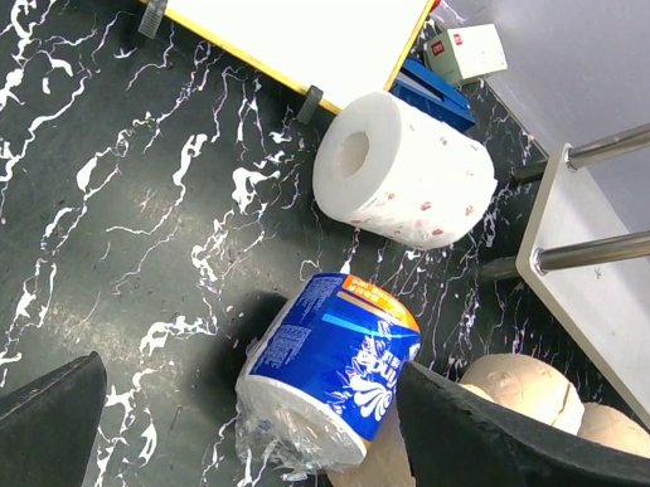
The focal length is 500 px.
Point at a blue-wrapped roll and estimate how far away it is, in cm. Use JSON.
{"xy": [331, 365], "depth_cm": 32.3}
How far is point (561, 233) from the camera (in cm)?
55.7
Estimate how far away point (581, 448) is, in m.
0.080
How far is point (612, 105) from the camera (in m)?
0.608
